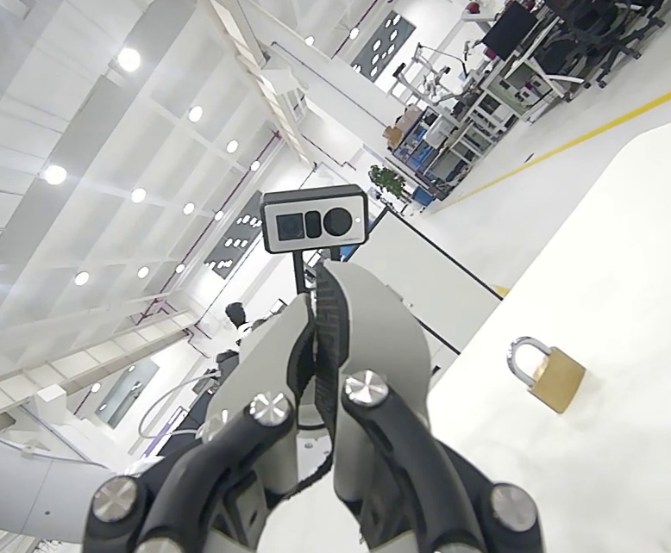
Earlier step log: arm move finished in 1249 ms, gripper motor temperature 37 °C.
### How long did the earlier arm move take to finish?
The arm move took 1249 ms.

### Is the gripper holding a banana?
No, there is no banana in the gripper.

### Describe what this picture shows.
A closed robot gripper is held over a white surface with a brass padlock on it, in a large bright workshop with desks and equipment in the background.

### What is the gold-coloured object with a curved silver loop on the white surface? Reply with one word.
Padlock

### For this photo, is point (137, 76) or the lock at (551, 374) closer to the camera?
lock at (551, 374)

